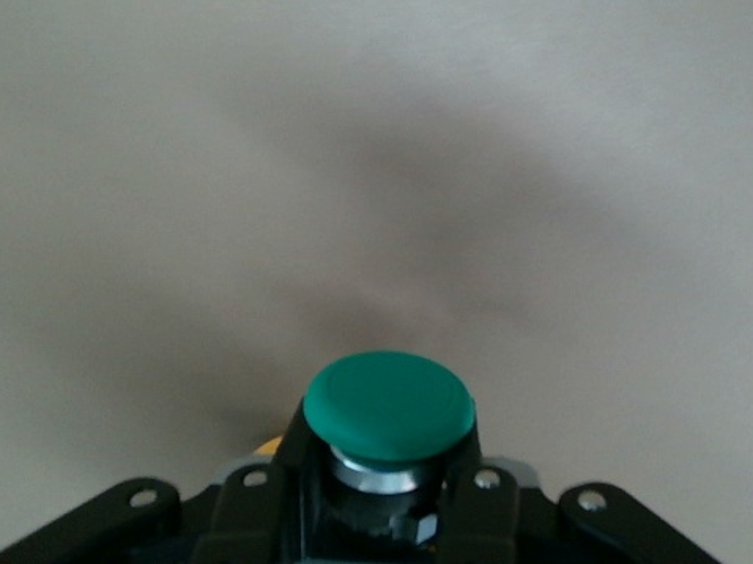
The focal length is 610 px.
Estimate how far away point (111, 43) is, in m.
0.280
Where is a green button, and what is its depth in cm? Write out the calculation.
Location: (386, 407)
Opposite edges: (303, 407), (473, 407)
Size in the image = 473 - 303 = 170 px
Physical size ≈ 4.1 cm
Distance = focal length * physical size / size in the image = 610 * 4.1 / 170 = 14.7 cm
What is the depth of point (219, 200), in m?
0.293
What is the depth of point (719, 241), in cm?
28.8
